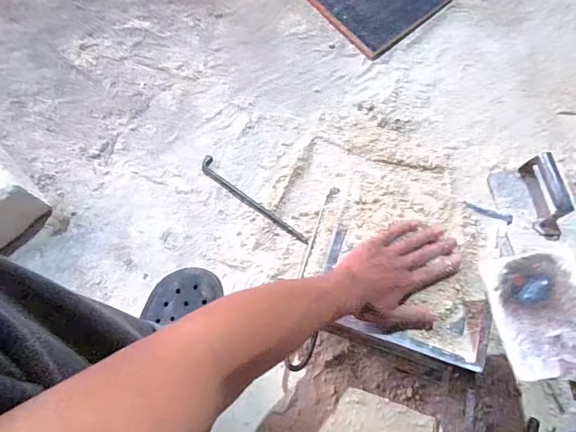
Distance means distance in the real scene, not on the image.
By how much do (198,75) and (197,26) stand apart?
0.12 meters

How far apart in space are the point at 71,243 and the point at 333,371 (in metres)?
0.47

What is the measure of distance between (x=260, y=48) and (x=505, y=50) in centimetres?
51.0

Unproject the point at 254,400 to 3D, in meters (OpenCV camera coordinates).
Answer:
(-0.049, 0.270, 0.593)

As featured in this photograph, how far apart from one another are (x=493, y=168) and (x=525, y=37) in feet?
1.09

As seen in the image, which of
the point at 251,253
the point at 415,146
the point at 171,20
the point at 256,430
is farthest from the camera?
the point at 171,20

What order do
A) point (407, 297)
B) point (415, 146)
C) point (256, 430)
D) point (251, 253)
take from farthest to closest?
point (415, 146) > point (251, 253) > point (256, 430) > point (407, 297)

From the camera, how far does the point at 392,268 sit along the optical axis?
512mm

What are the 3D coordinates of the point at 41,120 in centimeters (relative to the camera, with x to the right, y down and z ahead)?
(-46.5, -18.0, 76.5)

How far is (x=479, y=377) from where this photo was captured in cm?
62.4

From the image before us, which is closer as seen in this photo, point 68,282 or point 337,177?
point 68,282

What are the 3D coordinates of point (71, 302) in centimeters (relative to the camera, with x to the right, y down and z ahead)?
(-16.4, 6.6, 30.7)

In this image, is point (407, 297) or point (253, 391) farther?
point (253, 391)

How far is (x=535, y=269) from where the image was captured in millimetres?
472

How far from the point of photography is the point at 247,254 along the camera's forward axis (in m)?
0.68

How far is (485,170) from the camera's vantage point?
2.458ft

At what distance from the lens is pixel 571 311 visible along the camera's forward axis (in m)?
0.45

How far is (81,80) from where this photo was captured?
31.63 inches

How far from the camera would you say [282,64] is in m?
0.81

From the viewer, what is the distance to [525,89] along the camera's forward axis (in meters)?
0.82

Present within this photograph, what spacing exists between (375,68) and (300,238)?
0.38m

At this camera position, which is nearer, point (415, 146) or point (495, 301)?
point (495, 301)

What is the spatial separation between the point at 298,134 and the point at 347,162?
106mm
